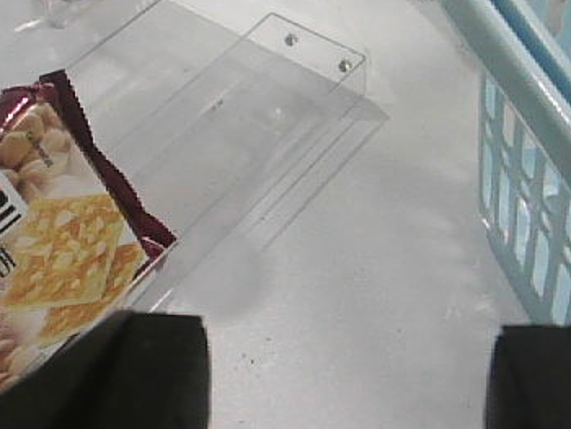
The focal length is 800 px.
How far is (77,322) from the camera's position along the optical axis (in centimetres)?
40.5

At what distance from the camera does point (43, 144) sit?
0.37 meters

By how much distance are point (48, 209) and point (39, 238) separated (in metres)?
0.01

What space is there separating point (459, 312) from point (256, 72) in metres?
0.22

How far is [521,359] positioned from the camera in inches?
3.98

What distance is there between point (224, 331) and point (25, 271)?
10.6cm

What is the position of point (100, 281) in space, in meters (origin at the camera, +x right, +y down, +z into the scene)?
(-0.091, 0.033, 0.408)

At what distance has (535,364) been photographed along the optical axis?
0.10m

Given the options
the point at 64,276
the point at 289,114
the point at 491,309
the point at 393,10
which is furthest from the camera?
the point at 393,10

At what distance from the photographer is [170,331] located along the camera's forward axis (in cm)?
11.3

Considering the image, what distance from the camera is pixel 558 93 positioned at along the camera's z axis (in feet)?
0.84

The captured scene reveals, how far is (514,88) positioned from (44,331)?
9.76 inches

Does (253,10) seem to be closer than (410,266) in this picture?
No

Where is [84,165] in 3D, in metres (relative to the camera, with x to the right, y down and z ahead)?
(-0.093, -0.023, 0.383)

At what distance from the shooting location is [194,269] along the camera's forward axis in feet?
1.49

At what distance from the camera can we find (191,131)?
20.40 inches

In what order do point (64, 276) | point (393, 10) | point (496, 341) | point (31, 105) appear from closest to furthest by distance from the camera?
1. point (496, 341)
2. point (31, 105)
3. point (64, 276)
4. point (393, 10)

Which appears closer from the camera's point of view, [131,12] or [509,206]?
[509,206]

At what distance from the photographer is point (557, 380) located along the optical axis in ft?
0.32

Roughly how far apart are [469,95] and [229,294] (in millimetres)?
206

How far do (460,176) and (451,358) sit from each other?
0.392ft

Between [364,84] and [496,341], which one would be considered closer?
[496,341]

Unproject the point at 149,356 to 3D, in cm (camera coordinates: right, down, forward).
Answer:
(-1.7, 1.8, 10.6)
